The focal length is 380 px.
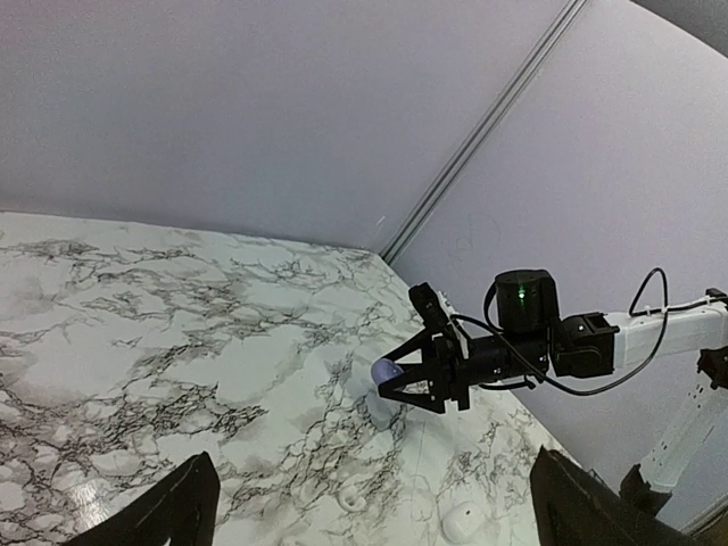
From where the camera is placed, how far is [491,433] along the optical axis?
1.885ft

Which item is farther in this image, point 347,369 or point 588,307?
point 588,307

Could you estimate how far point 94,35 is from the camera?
0.283m

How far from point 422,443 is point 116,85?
58.1cm

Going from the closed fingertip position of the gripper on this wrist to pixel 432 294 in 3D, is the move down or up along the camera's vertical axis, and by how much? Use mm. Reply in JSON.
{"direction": "up", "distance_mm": 39}

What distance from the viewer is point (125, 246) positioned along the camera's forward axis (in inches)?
16.32

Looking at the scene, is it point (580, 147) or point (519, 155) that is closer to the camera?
point (580, 147)

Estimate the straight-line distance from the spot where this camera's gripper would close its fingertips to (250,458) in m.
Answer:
0.260

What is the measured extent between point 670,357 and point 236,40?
0.927 m

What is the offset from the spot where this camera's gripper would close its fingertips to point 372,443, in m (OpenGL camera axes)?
(0.001, -0.132, -0.321)

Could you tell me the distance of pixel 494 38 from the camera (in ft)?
2.209

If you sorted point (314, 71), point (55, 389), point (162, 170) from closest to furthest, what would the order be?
point (55, 389), point (162, 170), point (314, 71)

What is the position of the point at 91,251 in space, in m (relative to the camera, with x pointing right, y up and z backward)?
(-0.327, 0.034, -0.368)

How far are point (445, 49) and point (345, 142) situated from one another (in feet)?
0.876

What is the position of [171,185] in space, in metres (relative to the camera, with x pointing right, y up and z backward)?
(-0.284, 0.135, -0.486)

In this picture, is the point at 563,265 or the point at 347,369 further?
the point at 563,265

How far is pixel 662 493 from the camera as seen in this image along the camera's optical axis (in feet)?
1.321

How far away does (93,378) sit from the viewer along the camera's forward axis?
263 mm

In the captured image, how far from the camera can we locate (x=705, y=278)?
56.9cm

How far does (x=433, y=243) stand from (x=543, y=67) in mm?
530

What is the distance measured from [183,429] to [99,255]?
237 millimetres

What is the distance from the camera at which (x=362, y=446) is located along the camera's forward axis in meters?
0.401

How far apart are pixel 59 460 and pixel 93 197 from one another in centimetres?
35.4

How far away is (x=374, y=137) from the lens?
2.247 ft

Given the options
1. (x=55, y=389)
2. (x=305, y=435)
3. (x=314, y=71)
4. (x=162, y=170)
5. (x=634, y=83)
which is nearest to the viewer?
(x=55, y=389)

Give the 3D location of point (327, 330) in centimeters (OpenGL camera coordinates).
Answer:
(-6.3, -7.1, -54.9)

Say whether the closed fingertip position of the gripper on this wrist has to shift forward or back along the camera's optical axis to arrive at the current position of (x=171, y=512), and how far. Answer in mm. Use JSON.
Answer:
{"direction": "back", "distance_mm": 25}
